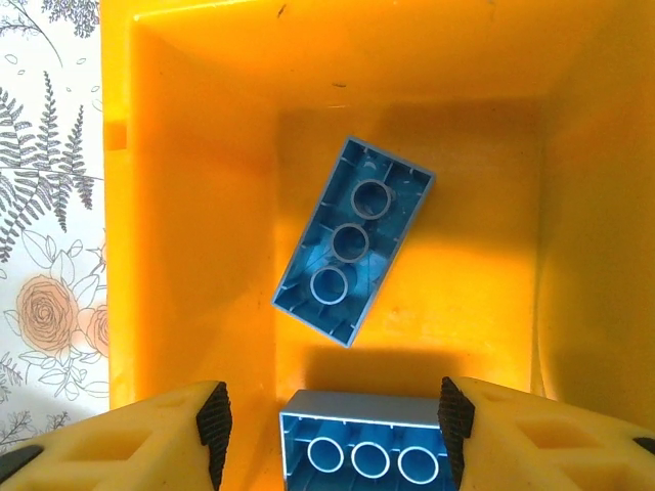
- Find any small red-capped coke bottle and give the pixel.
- I can't spot any small red-capped coke bottle.
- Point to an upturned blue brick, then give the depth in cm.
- (x=363, y=445), 13.4 centimetres
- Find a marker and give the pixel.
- I can't find the marker in this picture.
